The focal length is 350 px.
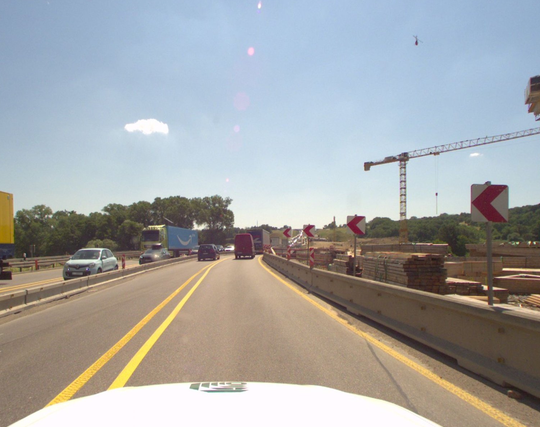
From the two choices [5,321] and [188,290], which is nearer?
[5,321]

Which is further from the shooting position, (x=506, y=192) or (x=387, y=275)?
(x=387, y=275)

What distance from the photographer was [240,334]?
613 centimetres

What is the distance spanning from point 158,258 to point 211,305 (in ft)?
63.1

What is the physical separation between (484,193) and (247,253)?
31.5 meters

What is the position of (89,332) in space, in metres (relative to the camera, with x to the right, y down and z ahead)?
(-3.32, 2.14, 5.80)

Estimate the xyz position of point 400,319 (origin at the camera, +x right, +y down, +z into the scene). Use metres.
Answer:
(2.22, 1.86, 6.44)

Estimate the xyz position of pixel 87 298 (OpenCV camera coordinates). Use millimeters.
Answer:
(-5693, 2581, 9913)

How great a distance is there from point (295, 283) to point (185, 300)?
5897mm

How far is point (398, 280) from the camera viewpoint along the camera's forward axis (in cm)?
1289

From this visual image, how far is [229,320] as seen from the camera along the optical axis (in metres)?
7.29

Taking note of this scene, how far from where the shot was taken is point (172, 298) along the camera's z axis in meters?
10.2

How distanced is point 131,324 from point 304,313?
406cm

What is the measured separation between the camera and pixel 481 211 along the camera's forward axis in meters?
5.21

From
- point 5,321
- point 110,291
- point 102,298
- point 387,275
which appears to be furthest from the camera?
point 387,275

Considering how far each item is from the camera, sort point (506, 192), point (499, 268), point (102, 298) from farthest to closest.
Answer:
point (499, 268)
point (102, 298)
point (506, 192)

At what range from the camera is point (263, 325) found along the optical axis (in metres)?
6.94

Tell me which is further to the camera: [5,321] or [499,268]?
[499,268]

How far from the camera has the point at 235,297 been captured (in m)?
10.7

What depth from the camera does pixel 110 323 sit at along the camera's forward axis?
21.5 ft

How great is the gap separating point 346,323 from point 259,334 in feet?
7.17

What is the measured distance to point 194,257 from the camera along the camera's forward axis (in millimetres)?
37334

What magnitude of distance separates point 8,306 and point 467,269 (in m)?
19.6
